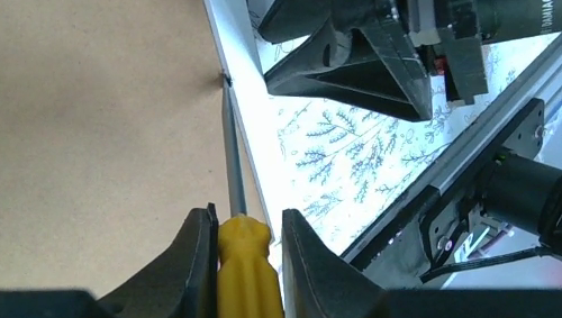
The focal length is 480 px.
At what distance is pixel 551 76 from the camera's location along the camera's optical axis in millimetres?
507

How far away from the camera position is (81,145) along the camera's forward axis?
7.97 inches

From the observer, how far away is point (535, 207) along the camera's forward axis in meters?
0.418

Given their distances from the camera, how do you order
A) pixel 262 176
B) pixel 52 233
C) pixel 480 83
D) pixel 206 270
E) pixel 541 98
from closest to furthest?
pixel 206 270, pixel 480 83, pixel 52 233, pixel 262 176, pixel 541 98

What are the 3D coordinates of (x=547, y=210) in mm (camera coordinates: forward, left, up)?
(409, -222, -43)

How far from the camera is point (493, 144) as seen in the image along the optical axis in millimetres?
450

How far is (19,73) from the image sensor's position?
177 millimetres

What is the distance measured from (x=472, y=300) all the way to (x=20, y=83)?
7.36 inches

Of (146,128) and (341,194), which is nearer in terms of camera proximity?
(146,128)

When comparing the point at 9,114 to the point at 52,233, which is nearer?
the point at 9,114

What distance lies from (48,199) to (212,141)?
0.083 metres

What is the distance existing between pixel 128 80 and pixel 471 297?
0.641ft

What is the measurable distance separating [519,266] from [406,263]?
0.984 ft

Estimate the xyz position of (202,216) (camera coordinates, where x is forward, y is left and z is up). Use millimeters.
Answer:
(128, 21, -15)

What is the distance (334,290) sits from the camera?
0.081 metres

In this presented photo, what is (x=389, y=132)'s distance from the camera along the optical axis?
1.148 ft

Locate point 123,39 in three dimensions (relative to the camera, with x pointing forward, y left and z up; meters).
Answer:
(0.200, 0.067, 0.050)

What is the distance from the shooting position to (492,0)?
14.3cm

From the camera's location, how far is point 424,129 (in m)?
0.382

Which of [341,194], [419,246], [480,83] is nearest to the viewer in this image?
[480,83]

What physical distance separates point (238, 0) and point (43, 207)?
0.125 m

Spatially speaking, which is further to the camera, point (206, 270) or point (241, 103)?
point (241, 103)

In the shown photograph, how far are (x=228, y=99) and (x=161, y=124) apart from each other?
3.4 cm
